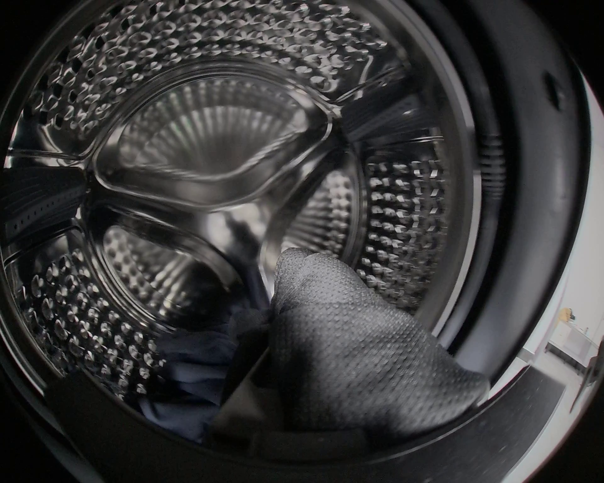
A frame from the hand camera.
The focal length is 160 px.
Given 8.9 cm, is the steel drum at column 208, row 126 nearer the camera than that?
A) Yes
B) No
B
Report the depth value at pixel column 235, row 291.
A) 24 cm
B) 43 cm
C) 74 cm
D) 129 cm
A
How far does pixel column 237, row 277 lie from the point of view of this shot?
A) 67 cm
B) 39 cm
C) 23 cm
C
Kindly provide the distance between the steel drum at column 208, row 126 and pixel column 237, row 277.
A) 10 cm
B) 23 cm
B
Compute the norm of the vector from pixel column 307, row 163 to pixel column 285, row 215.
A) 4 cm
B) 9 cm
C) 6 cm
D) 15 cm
B
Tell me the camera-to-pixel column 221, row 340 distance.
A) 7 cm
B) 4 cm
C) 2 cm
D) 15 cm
D
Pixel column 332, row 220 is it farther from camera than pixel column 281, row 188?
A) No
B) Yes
B
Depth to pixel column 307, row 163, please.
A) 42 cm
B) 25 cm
B
